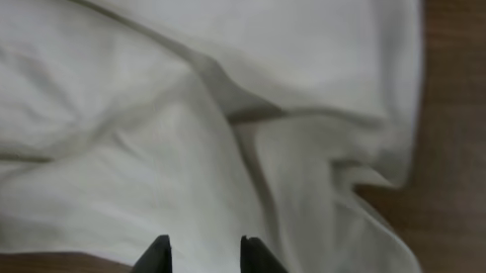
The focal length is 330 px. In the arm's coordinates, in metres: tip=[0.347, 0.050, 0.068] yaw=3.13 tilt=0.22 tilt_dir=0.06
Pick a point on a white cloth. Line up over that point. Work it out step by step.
White cloth: pixel (190, 120)
Where the gripper would land: (248, 135)
Offset right in the picture ≈ -0.030 m
Offset up in the picture ≈ 0.005 m
Picture right, in the arm's axes = (cos(yaw), sin(yaw)) = (cos(3.13), sin(3.13)) = (-1.000, 0.012)
Picture up, in the arm's axes = (-sin(yaw), cos(yaw)) = (-0.012, -1.000)
Move = offset right × picture right + offset up × picture up = -0.030 × (-1.000, 0.012) + 0.005 × (-0.012, -1.000) = (0.030, -0.005) m
Goal = tip + move = (0.347, 0.050) + (0.030, -0.005) = (0.377, 0.045) m
Length of the move = √(0.030² + (-0.005)²) = 0.030 m
Already lined up (within 0.02 m)? 0.030 ≥ 0.02, so no
